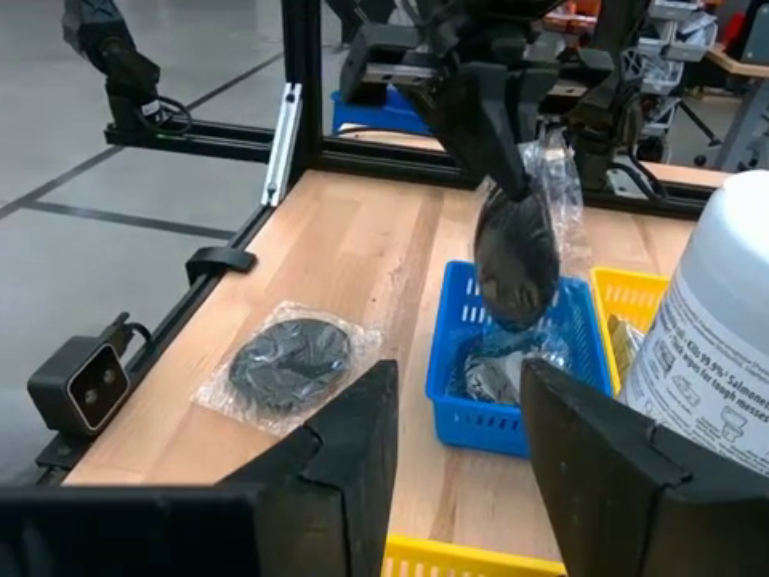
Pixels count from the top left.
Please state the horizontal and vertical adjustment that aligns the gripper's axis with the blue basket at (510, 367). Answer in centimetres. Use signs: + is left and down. -5.4, 10.5
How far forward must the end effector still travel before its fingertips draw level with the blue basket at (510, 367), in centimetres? 19.4
